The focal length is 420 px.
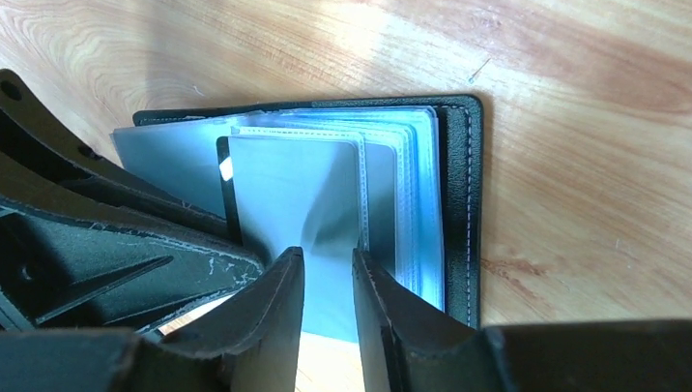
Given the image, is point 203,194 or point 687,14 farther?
point 203,194

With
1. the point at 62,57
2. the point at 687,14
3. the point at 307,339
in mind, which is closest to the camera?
the point at 687,14

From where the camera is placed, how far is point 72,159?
0.489ft

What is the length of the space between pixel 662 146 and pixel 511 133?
0.115 feet

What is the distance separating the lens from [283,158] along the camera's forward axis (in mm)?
147

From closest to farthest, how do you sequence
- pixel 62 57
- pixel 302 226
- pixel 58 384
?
pixel 58 384 → pixel 302 226 → pixel 62 57

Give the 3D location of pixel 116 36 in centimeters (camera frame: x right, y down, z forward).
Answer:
(-12.0, -8.3, 21.4)

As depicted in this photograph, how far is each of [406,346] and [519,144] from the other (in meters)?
0.081

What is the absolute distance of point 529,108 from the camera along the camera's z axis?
0.116 meters

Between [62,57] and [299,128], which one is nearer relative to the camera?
[299,128]

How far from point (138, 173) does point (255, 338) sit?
0.137 metres

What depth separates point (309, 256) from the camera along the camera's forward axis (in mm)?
159

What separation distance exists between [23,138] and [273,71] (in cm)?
9.2

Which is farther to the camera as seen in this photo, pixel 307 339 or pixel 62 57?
pixel 62 57

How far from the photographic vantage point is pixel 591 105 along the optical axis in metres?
0.107

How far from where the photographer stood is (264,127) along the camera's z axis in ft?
0.492

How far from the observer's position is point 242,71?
171 millimetres

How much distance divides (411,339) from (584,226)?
0.076 m

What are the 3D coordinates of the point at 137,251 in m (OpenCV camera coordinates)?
(-0.075, 0.020, 0.145)

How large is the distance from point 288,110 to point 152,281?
8.1cm

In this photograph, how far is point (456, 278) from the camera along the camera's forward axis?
0.452 feet

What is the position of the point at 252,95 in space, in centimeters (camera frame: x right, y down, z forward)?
(-3.9, -4.2, 17.2)

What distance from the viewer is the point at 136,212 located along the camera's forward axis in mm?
148
